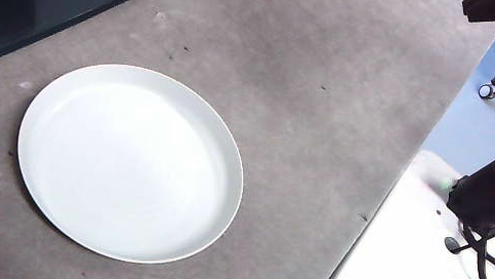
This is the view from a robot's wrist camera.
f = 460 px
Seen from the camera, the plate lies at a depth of 0.394 m.
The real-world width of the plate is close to 0.187 m.
